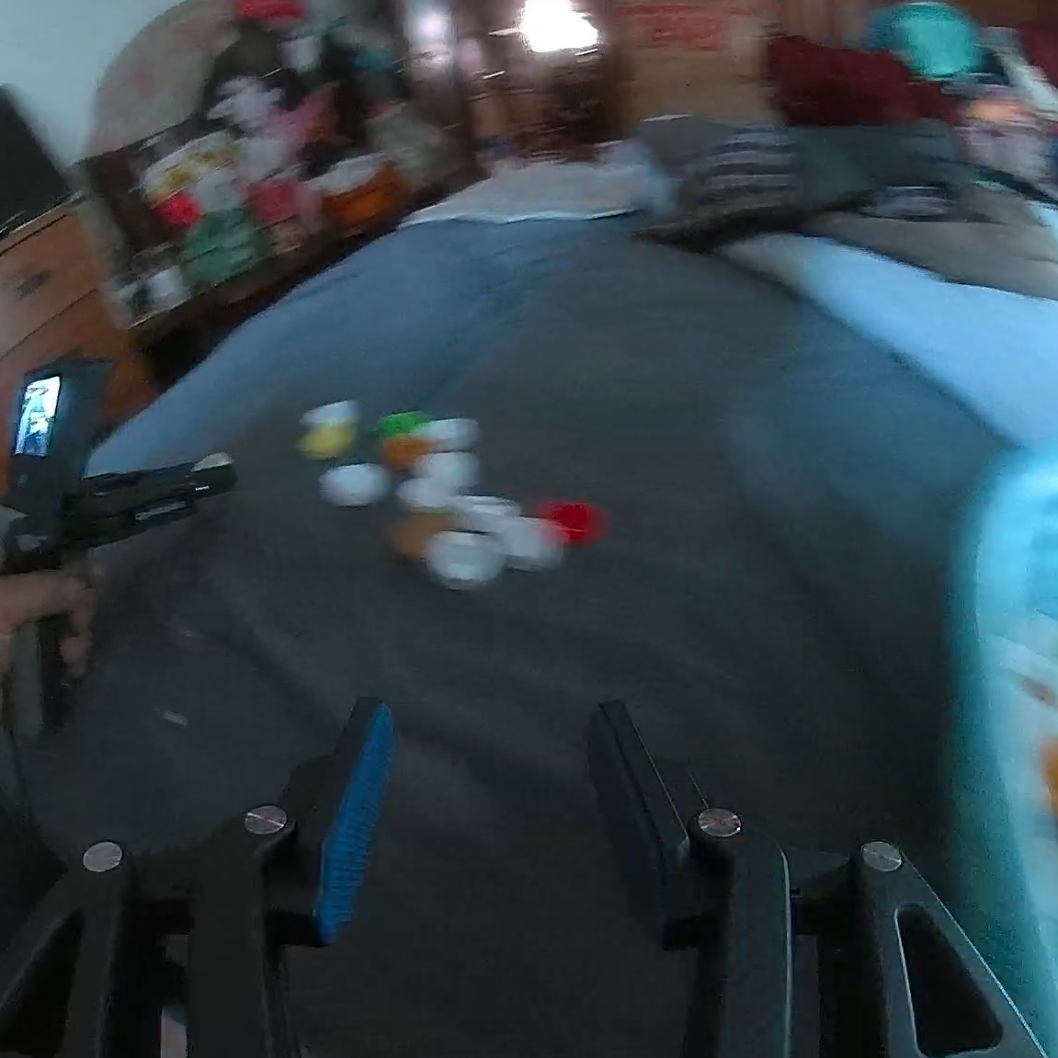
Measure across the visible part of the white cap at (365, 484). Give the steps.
Physical size ≈ 4.9 cm
Endpoints: (320, 484), (390, 484)
Size in the image = 390 - 320 = 70 px
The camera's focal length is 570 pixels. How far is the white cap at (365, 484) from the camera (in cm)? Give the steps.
Depth = focal length × physical size / size in the image = 570 × 4.9 / 70 = 39.9 cm
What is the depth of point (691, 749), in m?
0.222
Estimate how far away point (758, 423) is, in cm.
37.7
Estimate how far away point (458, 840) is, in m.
0.207
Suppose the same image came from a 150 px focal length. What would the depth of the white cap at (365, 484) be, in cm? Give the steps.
Depth = focal length × physical size / size in the image = 150 × 4.9 / 70 = 10.5 cm
